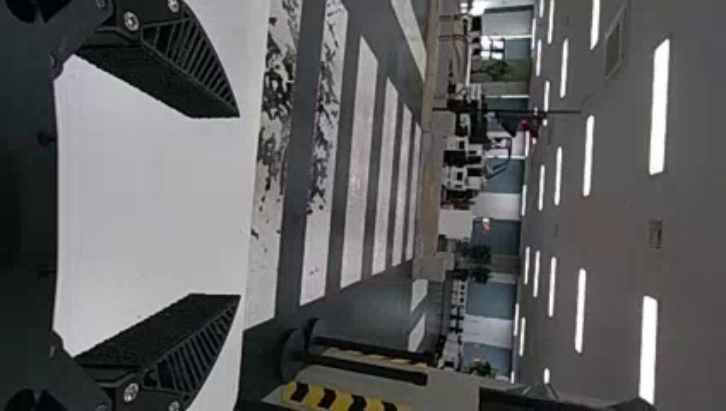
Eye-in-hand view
Which is at a greater distance from the camera, point (571, 268) or point (134, 271)? Answer in JSON. -> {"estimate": "point (571, 268)"}
how far away is point (571, 268) from point (134, 271)
(Unit: feet) Answer in JSON. -> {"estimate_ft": 23.9}
Estimate the camera's range to point (447, 387). (Unit: feet) Answer in JSON. -> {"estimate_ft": 8.0}
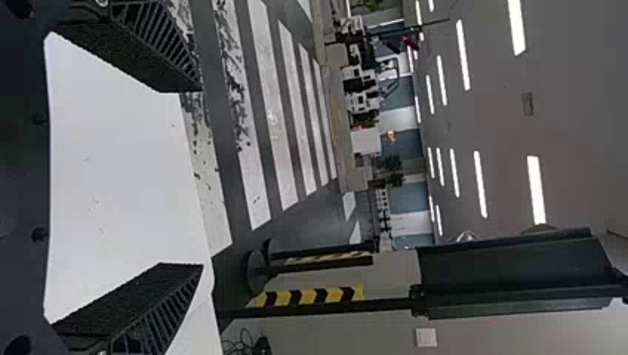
Which is at a greater distance from the camera, point (468, 122) or point (581, 126)? Answer in JSON. -> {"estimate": "point (468, 122)"}
how far away is point (468, 122) from point (480, 51)
(Unit: feet) Answer in JSON. -> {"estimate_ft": 5.4}
Estimate the camera's range to point (282, 191). (Unit: feet) Answer in JSON. -> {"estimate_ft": 10.7}
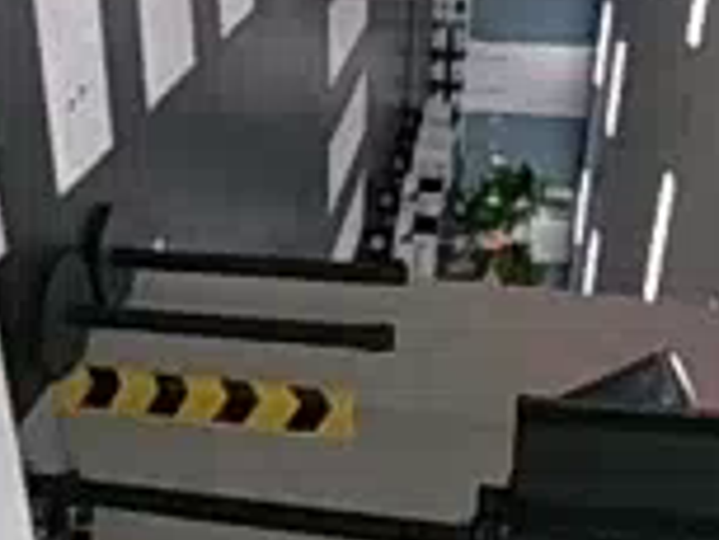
Which is at a greater distance from the camera, point (298, 171) or point (289, 293)? Answer in JSON. -> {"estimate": "point (298, 171)"}
how far away is point (589, 208) from point (293, 241)
(Unit: feet) Answer in JSON. -> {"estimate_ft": 25.9}
Estimate the camera's range to point (293, 241). (Unit: feet) Answer in JSON. -> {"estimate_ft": 20.1}
